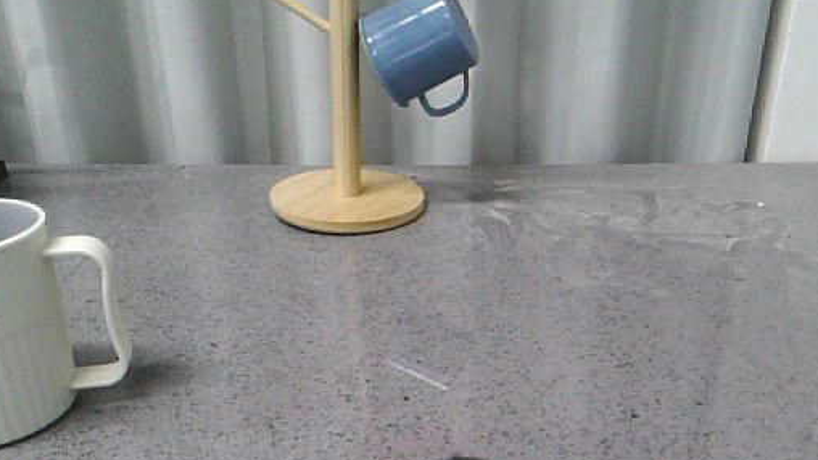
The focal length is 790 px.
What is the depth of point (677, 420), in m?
0.376
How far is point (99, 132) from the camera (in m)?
0.771
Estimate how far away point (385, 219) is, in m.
0.599
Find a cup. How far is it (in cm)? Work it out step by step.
Position in the image: (4, 377)
Opposite edges: (29, 203), (29, 433)
Size in the image = 433 − 203 = 230 px
True size ≈ 10.5 cm
Distance from the camera = focal length × true size ÷ size in the image = 790 × 10.5 ÷ 230 = 36.1 cm
